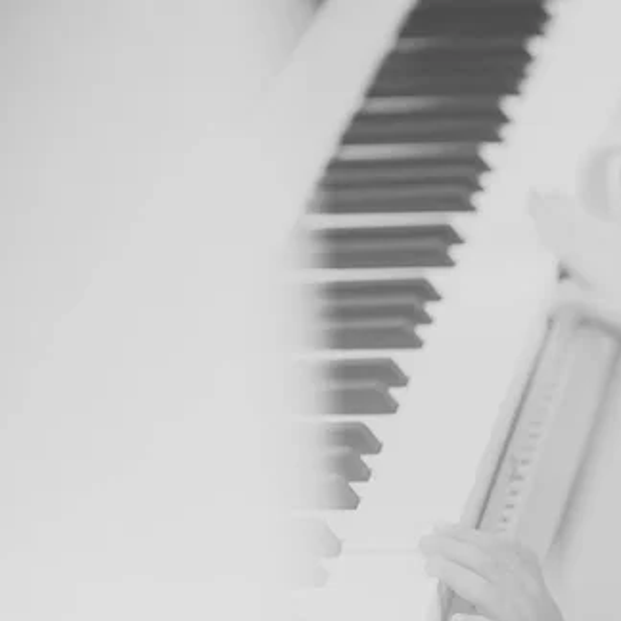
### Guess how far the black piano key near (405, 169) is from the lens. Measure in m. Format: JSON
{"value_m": 1.34}

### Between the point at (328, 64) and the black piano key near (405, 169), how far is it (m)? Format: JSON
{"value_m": 0.14}

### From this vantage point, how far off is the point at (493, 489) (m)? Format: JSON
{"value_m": 1.08}

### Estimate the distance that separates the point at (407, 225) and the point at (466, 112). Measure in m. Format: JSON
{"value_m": 0.15}

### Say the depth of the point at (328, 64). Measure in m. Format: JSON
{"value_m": 1.44}

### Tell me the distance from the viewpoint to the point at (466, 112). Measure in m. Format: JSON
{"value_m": 1.41}

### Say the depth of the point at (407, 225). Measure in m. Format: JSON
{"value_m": 1.28}

